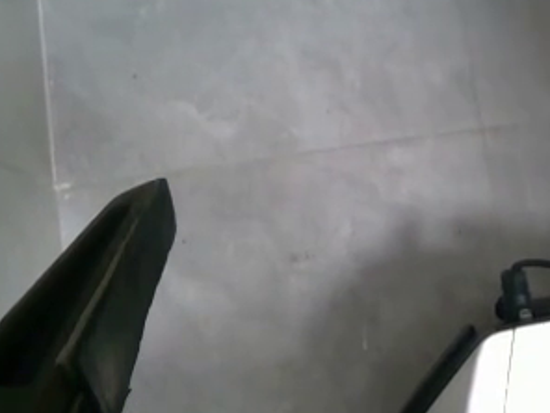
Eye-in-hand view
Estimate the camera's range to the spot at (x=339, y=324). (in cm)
The camera is 74.6 cm from the spot at (x=339, y=324).
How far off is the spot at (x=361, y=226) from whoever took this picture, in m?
Roughly 0.761 m.
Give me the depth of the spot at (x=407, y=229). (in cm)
I'd estimate 75.2 cm.
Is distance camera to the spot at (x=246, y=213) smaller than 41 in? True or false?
True
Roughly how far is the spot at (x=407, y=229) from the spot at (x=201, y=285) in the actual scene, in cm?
Best guess: 26.9 cm.
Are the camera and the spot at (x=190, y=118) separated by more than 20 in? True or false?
True
